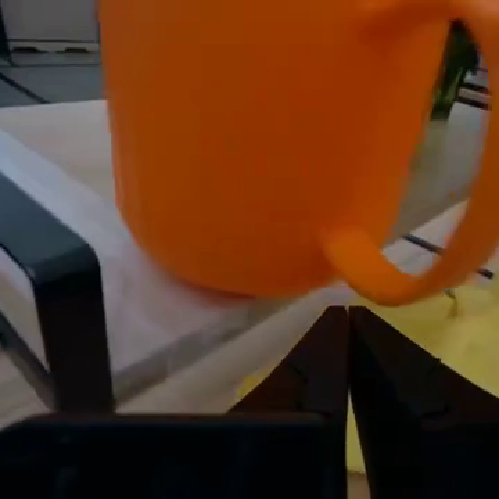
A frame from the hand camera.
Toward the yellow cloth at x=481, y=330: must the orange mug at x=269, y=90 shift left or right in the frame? Right.
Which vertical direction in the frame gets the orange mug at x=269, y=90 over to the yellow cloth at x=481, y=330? Down.
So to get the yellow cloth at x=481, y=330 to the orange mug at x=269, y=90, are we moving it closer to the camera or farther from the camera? Closer.
